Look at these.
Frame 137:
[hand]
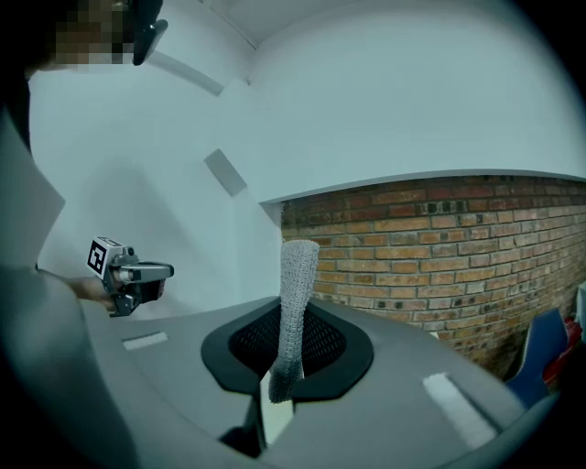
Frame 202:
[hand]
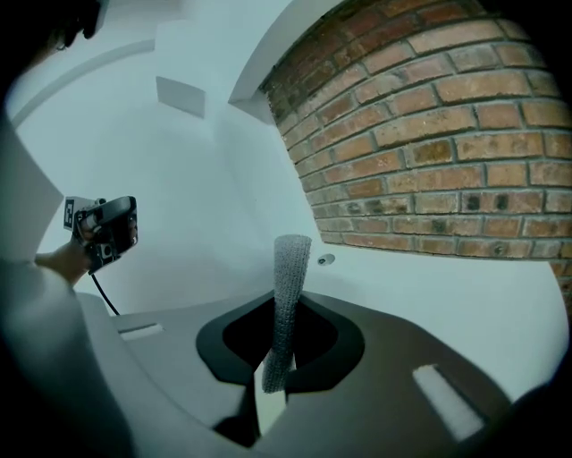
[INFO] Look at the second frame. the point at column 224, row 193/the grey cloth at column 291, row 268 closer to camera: the grey cloth at column 291, row 268
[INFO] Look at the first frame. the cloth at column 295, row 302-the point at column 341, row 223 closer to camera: the cloth at column 295, row 302
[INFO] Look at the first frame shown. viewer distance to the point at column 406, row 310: 45.9cm
